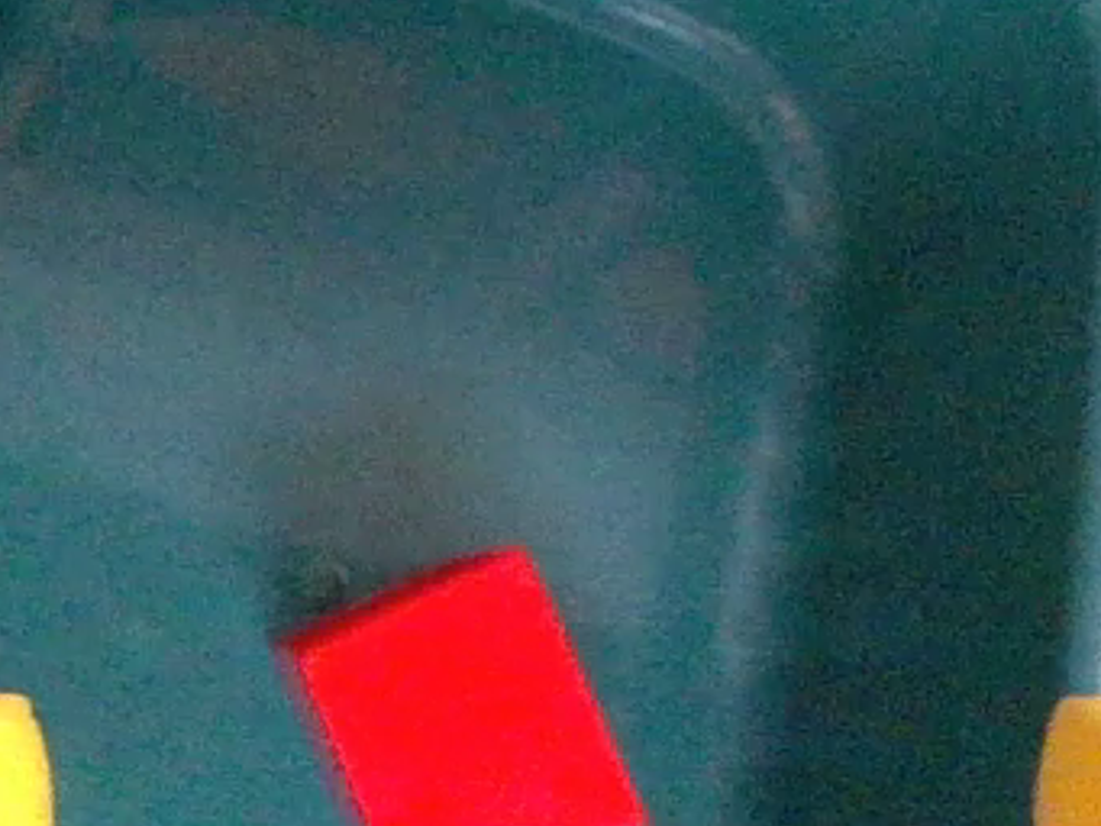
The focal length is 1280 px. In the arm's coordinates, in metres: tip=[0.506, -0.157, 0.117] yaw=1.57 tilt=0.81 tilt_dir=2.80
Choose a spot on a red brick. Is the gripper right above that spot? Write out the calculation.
Red brick: pixel (466, 753)
Where the gripper would land: (352, 728)
Error right in the picture ≈ 0.014 m
Error up in the picture ≈ -0.003 m
Picture right, in the arm's axes = (cos(yaw), sin(yaw)) = (cos(1.57), sin(1.57)) = (0.001, 1.000)
Picture up, in the arm's axes = (-sin(yaw), cos(yaw)) = (-1.000, 0.001)
Move = error right * picture right + error up * picture up = 0.014 * (0.001, 1.000) + (-0.003) * (-1.000, 0.001) = (0.003, 0.014) m
Goal = tip + move = (0.506, -0.157) + (0.003, 0.014) = (0.509, -0.143) m
Length of the move = sqrt(0.003^2 + 0.014^2) = 0.014 m
Lined up (within 0.02 m)? 0.014 < 0.02, so yes
